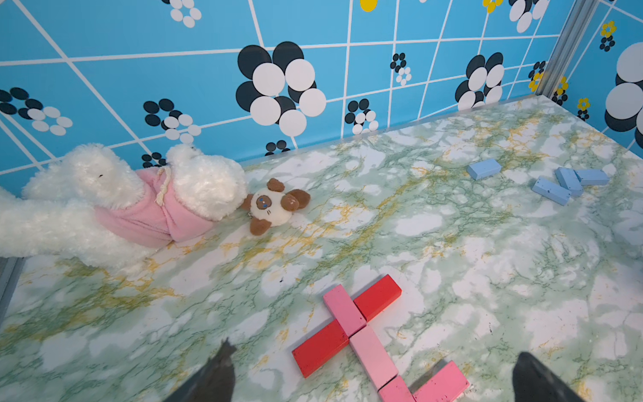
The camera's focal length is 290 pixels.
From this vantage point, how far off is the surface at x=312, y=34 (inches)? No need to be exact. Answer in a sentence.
I'd estimate 20 inches.

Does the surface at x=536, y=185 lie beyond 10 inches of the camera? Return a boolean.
true

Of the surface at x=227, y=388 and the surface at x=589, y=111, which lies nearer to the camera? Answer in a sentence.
That's the surface at x=227, y=388.

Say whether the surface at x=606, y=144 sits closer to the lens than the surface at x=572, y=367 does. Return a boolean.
false

